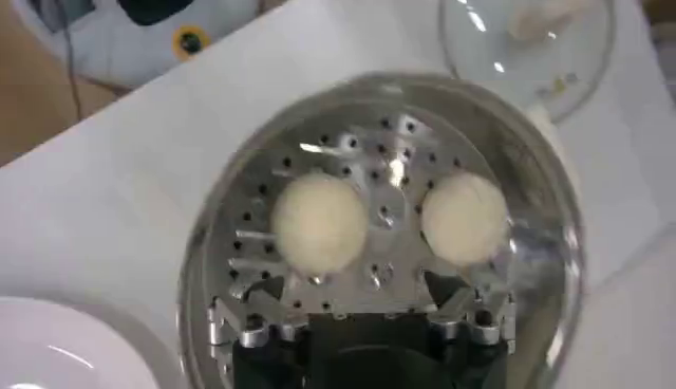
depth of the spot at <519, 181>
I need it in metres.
About 0.284 m.
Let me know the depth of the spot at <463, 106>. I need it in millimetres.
It's 251 mm away.
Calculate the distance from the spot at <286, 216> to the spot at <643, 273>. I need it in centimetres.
~61.7 cm
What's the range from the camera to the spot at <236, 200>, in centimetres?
Close to 26.4 cm.
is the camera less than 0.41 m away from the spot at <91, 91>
no
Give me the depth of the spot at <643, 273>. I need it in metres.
The depth is 0.548 m.
